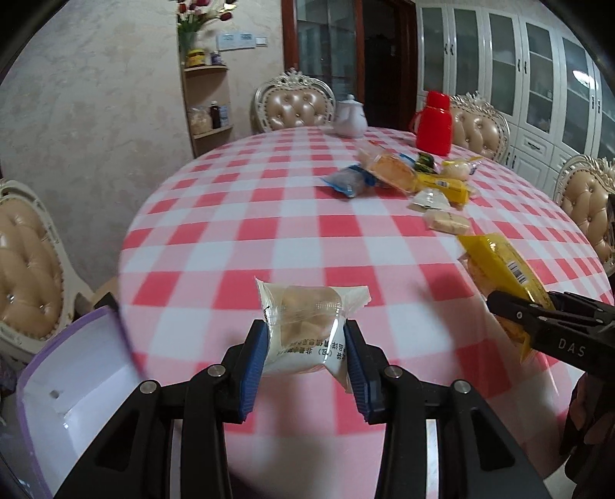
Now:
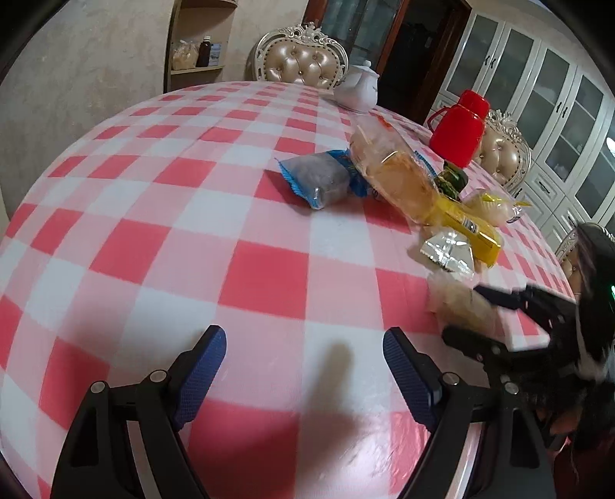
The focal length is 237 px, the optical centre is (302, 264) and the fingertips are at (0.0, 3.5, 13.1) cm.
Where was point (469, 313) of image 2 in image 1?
[450, 222]
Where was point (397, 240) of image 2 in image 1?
[400, 204]
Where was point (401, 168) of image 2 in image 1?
[387, 163]
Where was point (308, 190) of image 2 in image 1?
[344, 187]
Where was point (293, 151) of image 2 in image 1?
[326, 173]
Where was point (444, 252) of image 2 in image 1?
[427, 200]
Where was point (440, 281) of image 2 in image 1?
[428, 213]
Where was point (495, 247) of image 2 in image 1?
[463, 191]
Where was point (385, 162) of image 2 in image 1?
[378, 162]
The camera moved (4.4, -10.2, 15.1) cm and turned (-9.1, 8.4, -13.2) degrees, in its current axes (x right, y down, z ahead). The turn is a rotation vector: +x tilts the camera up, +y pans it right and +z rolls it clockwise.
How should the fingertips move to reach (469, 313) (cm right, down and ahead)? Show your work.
Match in image 1: (450, 222)
Lens distortion: too large to triangulate
Depth by eye ≈ 15.9 cm
Right of the camera ≈ 14.0 cm
Down from the camera ≈ 4.0 cm
From the fingertips = (right, down, depth) - fingertips = (14.0, 4.0, 15.9) - (0.0, 3.5, 13.1) = (14.0, 0.5, 2.8) cm
Between the fingers? no
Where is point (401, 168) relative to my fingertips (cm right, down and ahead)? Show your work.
Match in image 1: (387, 163)
Lens distortion: too large to triangulate
Depth by eye ≈ 17.0 cm
Right of the camera ≈ 8.1 cm
Down from the camera ≈ -7.9 cm
From the fingertips = (right, down, depth) - fingertips = (8.1, -7.9, 17.0) - (0.0, 3.5, 13.1) = (8.1, -11.4, 3.9) cm
Between the fingers? no
